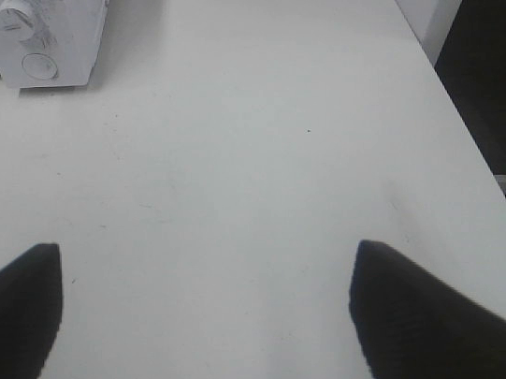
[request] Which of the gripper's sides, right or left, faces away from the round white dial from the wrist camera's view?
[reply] Right
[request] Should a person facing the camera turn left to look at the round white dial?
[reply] No
